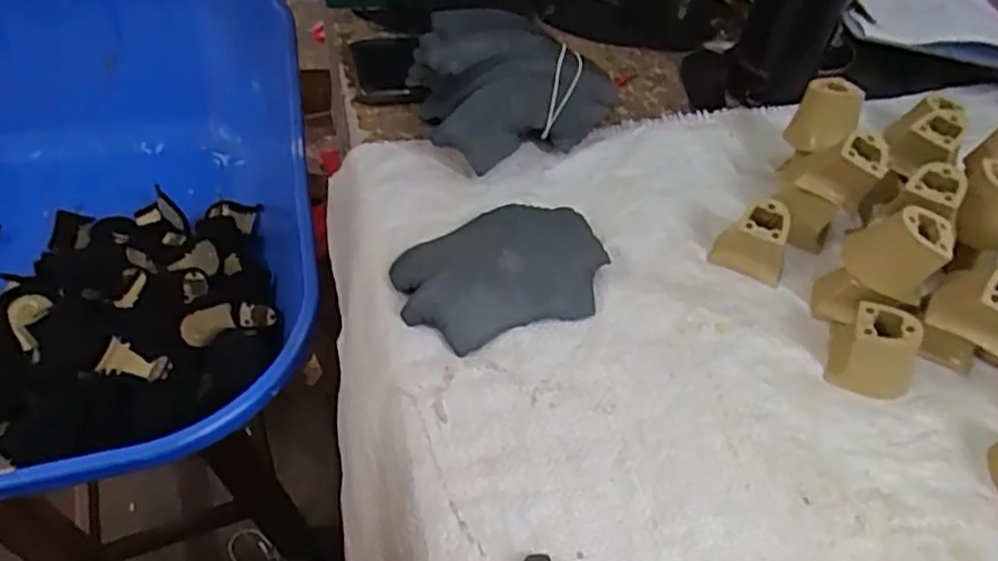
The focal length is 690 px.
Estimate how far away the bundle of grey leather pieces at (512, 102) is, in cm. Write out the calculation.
Edge pixels: (406, 83), (613, 83)
Actual span ≈ 14.5 cm
Span in pixels = 613 - 406 = 207 px
Depth = focal length × actual span / span in pixels = 690 × 14.5 / 207 = 48.3 cm
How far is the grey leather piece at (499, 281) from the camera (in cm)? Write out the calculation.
Edge pixels: (399, 314), (605, 250)
Actual span ≈ 12.6 cm
Span in pixels = √((605 - 399)² + (314 - 250)²) = 216 px
Depth = focal length × actual span / span in pixels = 690 × 12.6 / 216 = 40.2 cm
